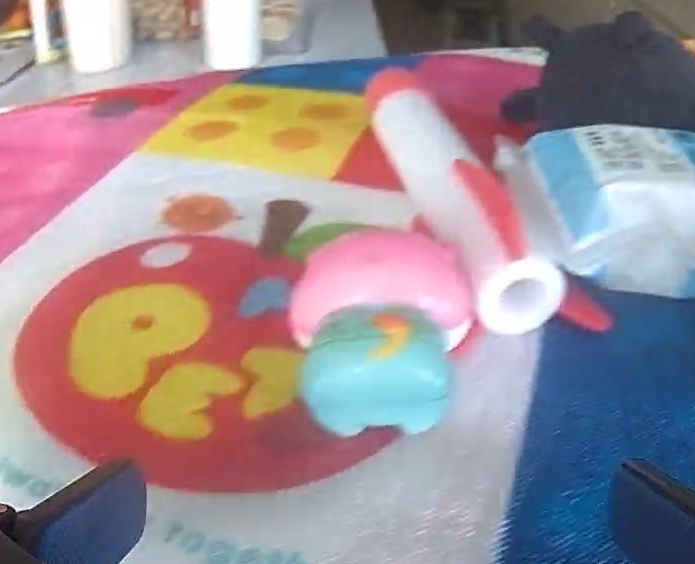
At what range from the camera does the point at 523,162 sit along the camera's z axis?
27.0cm

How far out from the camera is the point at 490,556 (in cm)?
16.2

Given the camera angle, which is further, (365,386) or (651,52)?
(651,52)

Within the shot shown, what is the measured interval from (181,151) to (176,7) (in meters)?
0.612

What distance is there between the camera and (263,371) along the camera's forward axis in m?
0.214

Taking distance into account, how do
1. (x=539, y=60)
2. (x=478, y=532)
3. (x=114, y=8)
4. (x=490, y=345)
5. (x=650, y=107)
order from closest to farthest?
(x=478, y=532), (x=490, y=345), (x=650, y=107), (x=539, y=60), (x=114, y=8)

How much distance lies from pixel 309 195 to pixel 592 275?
0.395 ft

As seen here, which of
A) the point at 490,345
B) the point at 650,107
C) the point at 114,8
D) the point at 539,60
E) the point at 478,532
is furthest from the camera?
the point at 114,8

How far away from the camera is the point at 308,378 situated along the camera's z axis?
0.185 m

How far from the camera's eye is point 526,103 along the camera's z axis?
1.076 feet

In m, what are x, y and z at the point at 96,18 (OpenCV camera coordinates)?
(-0.279, -0.291, 0.762)

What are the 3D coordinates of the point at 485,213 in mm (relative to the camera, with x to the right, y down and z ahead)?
(42, -21, 225)

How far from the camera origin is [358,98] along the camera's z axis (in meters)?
0.388

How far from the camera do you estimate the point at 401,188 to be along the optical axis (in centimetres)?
30.3

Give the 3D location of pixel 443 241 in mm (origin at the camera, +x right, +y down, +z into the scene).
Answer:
(31, -13, 242)

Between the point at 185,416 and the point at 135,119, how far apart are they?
0.216 m

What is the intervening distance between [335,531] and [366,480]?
1.7cm

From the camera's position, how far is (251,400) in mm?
205

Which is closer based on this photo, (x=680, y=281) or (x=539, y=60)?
(x=680, y=281)

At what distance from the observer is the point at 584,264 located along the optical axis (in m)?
0.220

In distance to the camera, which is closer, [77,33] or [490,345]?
[490,345]

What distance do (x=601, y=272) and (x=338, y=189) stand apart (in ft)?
0.384

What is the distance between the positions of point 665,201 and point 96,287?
190 millimetres
